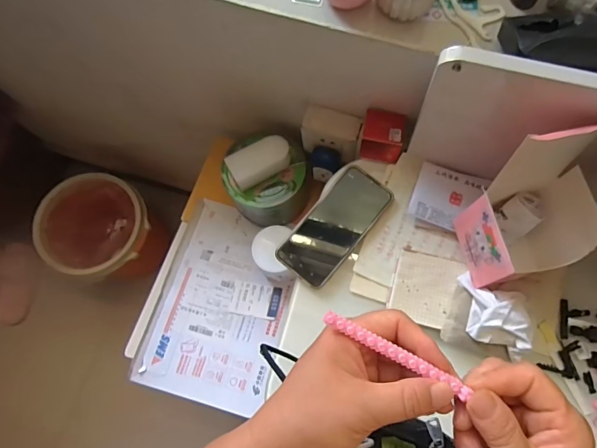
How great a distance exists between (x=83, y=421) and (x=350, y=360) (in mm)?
1365

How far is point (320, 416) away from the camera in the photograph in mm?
218

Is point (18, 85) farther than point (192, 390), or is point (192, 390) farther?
point (18, 85)

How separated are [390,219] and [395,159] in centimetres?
8.5

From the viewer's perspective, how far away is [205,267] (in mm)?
710

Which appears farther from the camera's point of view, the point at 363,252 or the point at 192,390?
the point at 192,390

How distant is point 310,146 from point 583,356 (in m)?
0.466

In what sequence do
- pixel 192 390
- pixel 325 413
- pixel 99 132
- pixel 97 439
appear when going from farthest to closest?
pixel 97 439 > pixel 99 132 > pixel 192 390 > pixel 325 413

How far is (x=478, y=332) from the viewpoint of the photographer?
1.436ft

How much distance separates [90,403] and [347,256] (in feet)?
3.873

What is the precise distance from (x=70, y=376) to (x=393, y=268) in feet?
4.182

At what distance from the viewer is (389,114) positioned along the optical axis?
539mm

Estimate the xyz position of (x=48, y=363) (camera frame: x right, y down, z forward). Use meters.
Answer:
(-0.788, 0.443, 1.351)

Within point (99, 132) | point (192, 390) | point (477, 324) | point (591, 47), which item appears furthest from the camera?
point (99, 132)

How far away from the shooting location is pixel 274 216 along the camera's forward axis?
0.693m

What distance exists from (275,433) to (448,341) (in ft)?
1.004

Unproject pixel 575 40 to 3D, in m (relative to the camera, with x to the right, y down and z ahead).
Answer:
(0.250, -0.165, 0.340)

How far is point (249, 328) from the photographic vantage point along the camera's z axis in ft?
2.214

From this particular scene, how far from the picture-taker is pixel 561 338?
1.534 feet

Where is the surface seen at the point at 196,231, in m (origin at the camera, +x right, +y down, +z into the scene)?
(-0.178, 0.014, 0.731)

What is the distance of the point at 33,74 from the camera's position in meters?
0.965

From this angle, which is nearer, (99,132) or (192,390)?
(192,390)

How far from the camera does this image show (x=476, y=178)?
51.4 cm
